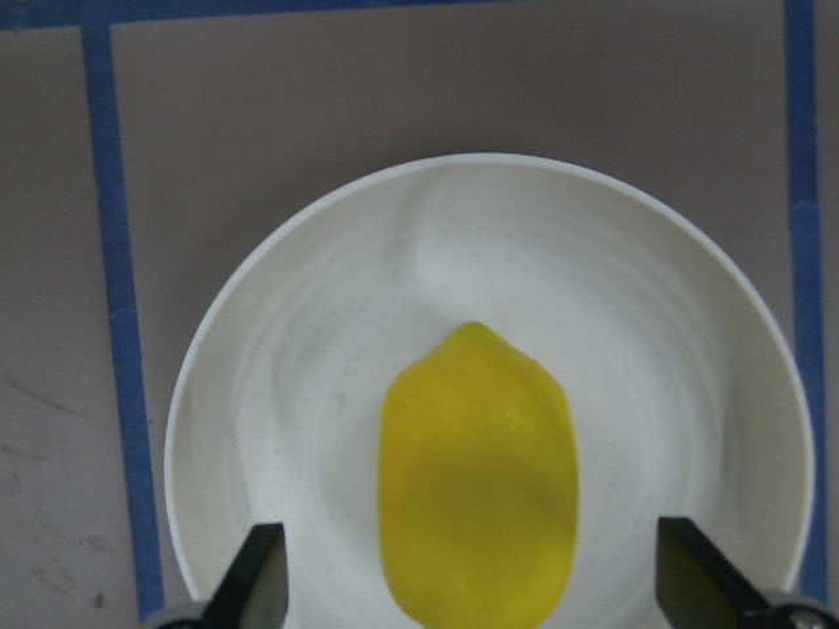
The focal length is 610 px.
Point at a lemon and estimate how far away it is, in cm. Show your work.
Location: (476, 446)
Opposite edges: (378, 475), (576, 475)
Apparent size = 576 − 378 = 198 px
Real size ≈ 5.2 cm
Depth = focal length × real size ÷ apparent size = 610 × 5.2 ÷ 198 = 16.0 cm
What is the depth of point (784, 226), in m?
0.205
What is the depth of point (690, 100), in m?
0.202
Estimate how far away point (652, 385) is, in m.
0.205
